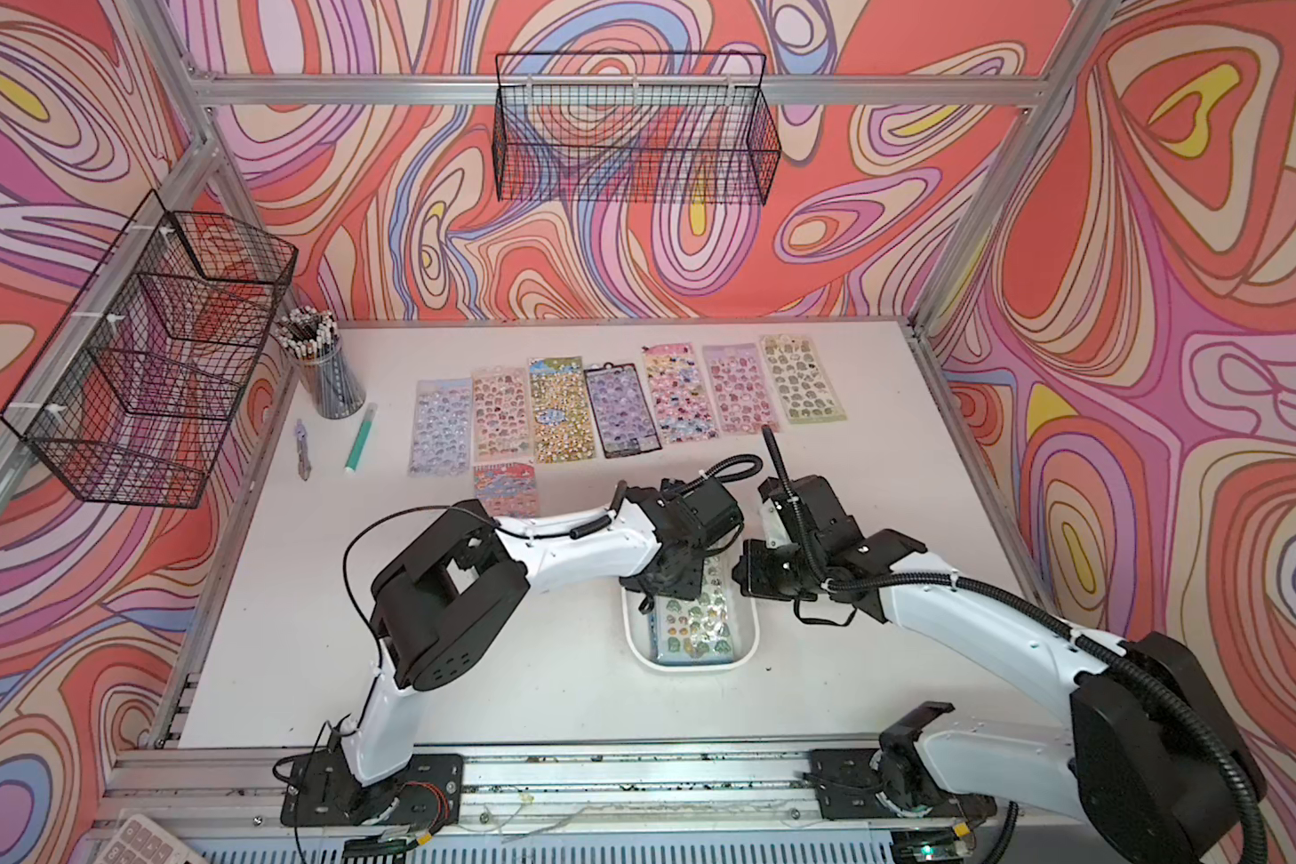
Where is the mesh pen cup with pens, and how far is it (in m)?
(307, 335), 0.994 m
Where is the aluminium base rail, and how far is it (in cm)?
(1069, 815), 50.0 cm
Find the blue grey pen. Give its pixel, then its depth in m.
(300, 433), 1.057 m
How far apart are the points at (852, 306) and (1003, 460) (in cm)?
37.9
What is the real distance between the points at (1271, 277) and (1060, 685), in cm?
48.7
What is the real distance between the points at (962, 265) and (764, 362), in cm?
38.2
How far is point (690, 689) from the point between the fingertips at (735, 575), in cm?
15.5
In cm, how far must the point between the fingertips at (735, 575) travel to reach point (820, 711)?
18.6
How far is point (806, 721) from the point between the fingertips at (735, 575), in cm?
18.8
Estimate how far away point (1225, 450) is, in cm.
67.4
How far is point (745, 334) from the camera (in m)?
1.193
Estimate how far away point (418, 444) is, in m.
1.057
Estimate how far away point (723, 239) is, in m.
1.136
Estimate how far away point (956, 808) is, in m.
0.732
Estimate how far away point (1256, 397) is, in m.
0.641
